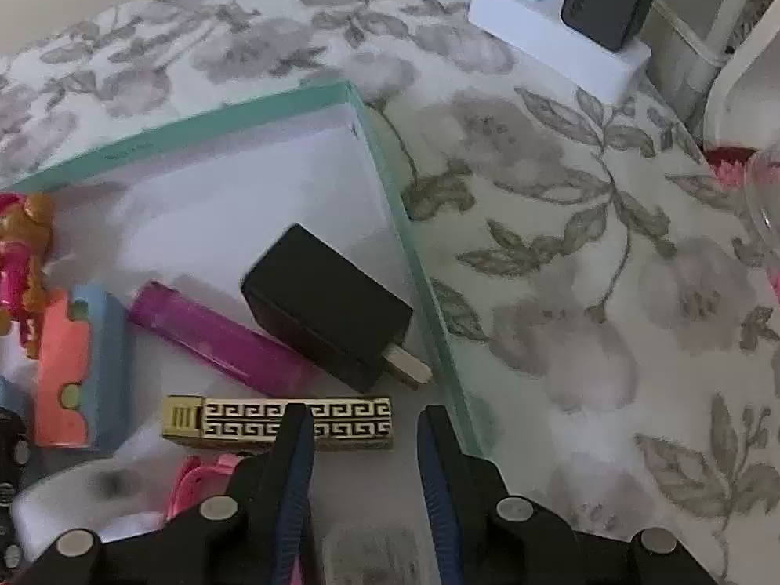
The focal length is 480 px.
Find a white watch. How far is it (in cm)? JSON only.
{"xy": [78, 496], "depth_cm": 12.2}
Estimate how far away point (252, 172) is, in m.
0.227
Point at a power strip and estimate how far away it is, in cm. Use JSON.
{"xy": [556, 41], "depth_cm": 24.5}
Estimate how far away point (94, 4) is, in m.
0.343
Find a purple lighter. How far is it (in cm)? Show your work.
Position in the image: (219, 339)
Opposite edges: (210, 365), (234, 321)
Size in pixels = sqrt((234 - 210)^2 + (365 - 321)^2) = 50 px
Real size ≈ 1.9 cm
Distance = focal length * real size / size in pixels = 480 * 1.9 / 50 = 18.2 cm
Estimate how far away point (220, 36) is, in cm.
28.7
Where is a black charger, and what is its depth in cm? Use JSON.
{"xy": [328, 308], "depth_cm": 15.2}
